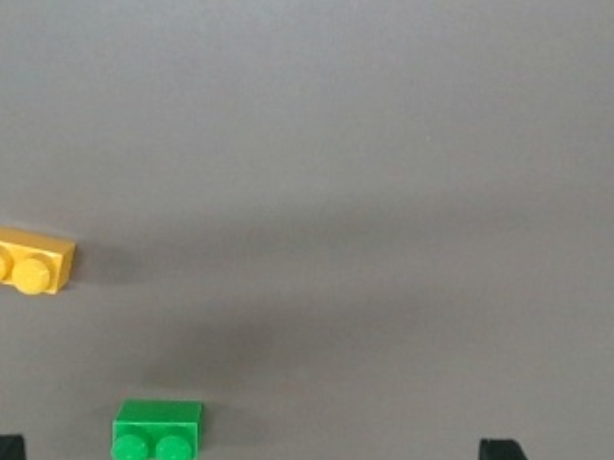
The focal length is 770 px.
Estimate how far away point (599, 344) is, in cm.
61.5
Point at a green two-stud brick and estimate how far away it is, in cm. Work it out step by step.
Pixel: (160, 433)
Opposite edges: (113, 435), (200, 435)
Apparent size = 200 - 113 = 87 px
Actual size ~ 6.4 cm
Distance = focal length * actual size / apparent size = 770 * 6.4 / 87 = 56.6 cm
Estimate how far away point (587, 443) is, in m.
0.63
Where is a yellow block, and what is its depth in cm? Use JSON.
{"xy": [28, 261], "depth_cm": 53.7}
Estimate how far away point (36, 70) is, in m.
0.57
